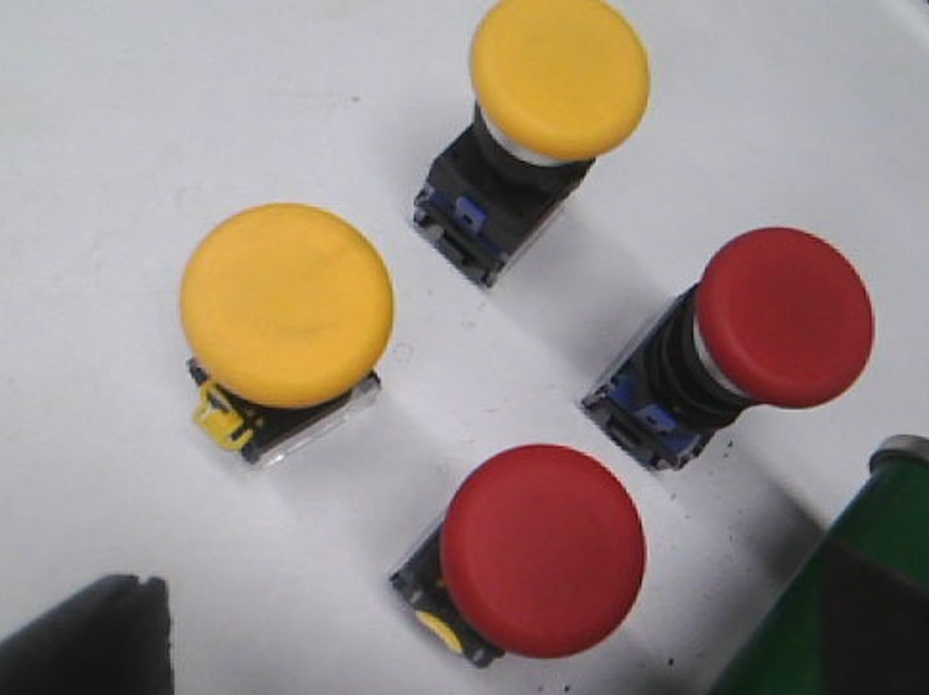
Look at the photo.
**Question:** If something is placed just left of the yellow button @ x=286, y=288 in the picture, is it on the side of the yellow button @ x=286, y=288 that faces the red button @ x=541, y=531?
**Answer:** no

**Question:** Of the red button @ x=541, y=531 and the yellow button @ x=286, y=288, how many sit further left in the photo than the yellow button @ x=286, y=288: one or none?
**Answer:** none

